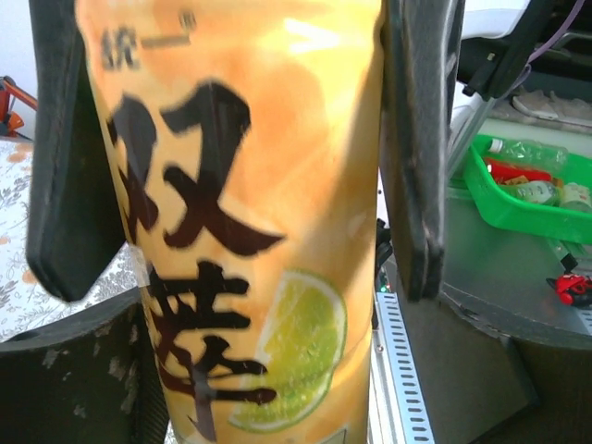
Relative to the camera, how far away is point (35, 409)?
0.066m

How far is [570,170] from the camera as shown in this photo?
90.8 centimetres

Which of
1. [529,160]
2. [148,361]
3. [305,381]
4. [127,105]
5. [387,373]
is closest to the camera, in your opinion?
[127,105]

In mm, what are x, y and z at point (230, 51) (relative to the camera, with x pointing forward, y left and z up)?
(53, 9, 25)

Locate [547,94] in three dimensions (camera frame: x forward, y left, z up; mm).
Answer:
(913, -649, 326)

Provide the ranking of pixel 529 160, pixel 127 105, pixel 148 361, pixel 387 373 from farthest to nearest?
1. pixel 529 160
2. pixel 387 373
3. pixel 148 361
4. pixel 127 105

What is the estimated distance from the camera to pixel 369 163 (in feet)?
0.227

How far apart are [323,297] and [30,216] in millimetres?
57

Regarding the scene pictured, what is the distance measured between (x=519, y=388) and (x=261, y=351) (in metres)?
0.051

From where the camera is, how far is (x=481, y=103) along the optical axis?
43.2 cm

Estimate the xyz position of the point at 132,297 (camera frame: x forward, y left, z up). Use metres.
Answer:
(0.107, 0.048, -0.022)

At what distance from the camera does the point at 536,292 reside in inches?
25.92

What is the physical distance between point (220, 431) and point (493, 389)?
6.3cm

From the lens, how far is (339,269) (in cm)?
7.3

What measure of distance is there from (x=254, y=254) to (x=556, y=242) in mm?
917

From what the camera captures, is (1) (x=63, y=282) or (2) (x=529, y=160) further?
(2) (x=529, y=160)

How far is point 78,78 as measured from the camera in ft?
0.229

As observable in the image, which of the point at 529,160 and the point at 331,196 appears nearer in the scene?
the point at 331,196

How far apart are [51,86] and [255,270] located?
0.054 m

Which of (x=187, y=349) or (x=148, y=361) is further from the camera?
(x=148, y=361)

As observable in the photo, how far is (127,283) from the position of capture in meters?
0.526

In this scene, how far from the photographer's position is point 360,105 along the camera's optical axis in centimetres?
6.2

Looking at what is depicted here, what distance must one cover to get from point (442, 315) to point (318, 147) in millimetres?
66
